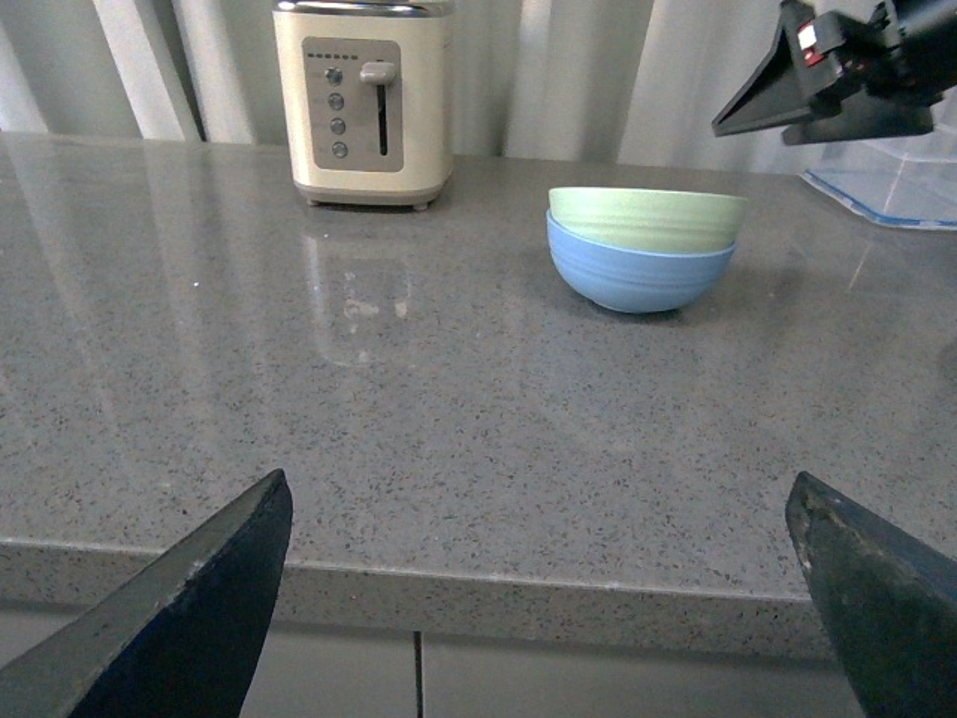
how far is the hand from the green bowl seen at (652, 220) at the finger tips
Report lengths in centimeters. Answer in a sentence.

The Euclidean distance from the gripper fingertips to the green bowl seen at (652, 220) is 30.6 cm.

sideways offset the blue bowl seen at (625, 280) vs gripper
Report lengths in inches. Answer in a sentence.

Lining my fingers up with the blue bowl seen at (625, 280) takes a sideways move of 3.4 in right.

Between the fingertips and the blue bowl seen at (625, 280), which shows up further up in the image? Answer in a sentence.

The blue bowl seen at (625, 280) is further up in the image.

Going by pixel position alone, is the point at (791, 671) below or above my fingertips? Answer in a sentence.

In the picture, the point at (791, 671) is below the fingertips.

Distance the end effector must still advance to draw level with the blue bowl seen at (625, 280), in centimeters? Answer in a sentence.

Along where the gripper points, the separation between its tips and the blue bowl seen at (625, 280) is 27.8 cm.

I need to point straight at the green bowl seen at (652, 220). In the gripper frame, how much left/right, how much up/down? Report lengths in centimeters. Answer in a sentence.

The alignment correction needed for the green bowl seen at (652, 220) in the gripper's own frame is 10.0 cm right and 3.6 cm down.

